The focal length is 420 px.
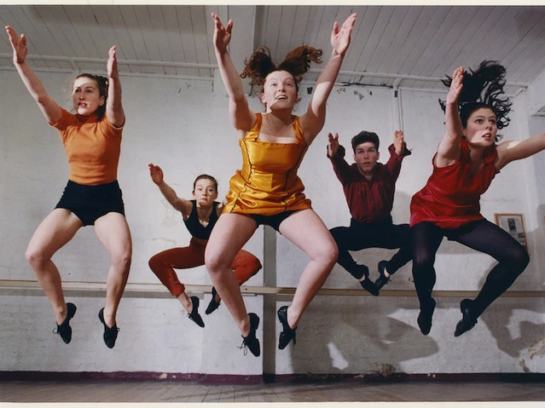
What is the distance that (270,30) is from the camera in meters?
2.52

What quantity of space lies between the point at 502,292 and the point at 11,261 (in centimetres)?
282

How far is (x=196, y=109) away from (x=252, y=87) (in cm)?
40

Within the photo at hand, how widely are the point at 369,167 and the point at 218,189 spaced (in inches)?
37.8

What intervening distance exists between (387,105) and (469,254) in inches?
44.8

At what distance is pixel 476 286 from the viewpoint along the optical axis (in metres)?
2.75

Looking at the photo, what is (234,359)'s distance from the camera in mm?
2565

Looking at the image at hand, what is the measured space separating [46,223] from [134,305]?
702 millimetres

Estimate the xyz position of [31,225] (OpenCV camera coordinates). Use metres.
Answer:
(-1.38, 0.12, 2.42)

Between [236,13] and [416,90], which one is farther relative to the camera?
[416,90]

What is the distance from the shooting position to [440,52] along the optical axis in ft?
8.76

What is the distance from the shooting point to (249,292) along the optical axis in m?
2.46

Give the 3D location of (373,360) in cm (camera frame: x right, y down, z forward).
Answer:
(64, 98, 265)

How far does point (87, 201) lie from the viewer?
7.55 feet

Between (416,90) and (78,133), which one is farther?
(416,90)

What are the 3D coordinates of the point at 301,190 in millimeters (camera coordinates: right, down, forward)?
(157, -74, 2285)

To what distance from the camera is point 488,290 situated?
2.45 metres

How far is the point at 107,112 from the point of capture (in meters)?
2.29

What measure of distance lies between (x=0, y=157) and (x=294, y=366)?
2193 mm

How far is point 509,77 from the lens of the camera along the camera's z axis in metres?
2.70
